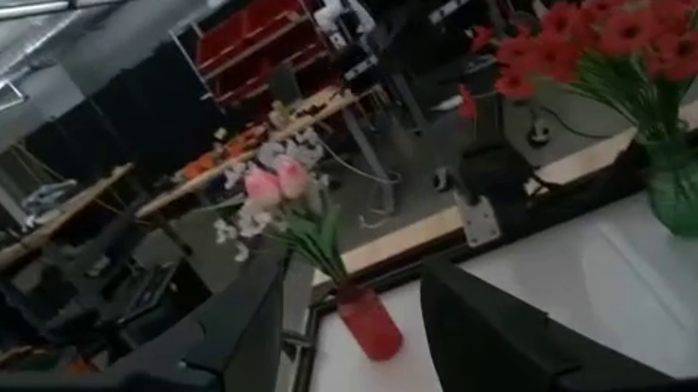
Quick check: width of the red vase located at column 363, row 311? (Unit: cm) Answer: roughly 5 centimetres
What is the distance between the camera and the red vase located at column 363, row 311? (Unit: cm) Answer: It's roughly 64 centimetres from the lens.
